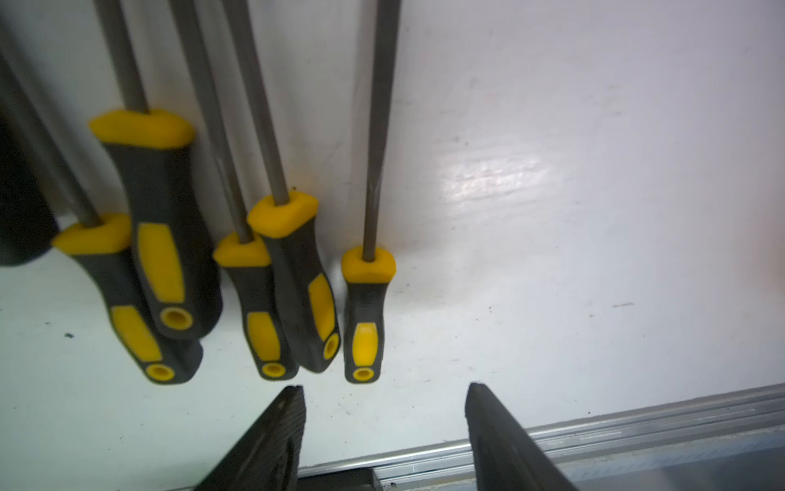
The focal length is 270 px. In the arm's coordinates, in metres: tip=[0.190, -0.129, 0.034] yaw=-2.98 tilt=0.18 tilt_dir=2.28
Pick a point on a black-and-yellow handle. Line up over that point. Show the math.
Black-and-yellow handle: at (167, 359)
Spot straight below the gripper: (385, 360)
Gap right in the picture ≈ -0.071 m
Gap up in the picture ≈ 0.016 m
Picture right, in the arm's axes = (cos(yaw), sin(yaw)) = (cos(-2.98), sin(-2.98)) = (-0.987, -0.161)
Picture up, in the arm's axes = (-sin(yaw), cos(yaw)) = (0.161, -0.987)
Move = gap right * picture right + gap up * picture up = -0.071 * (-0.987, -0.161) + 0.016 * (0.161, -0.987) = (0.073, -0.004) m
Goal = tip + move = (0.190, -0.129) + (0.073, -0.004) = (0.263, -0.133) m
Length of the move = sqrt(0.073^2 + (-0.004)^2) = 0.073 m
Lined up already (within 0.02 m)? 0.073 >= 0.02, so no
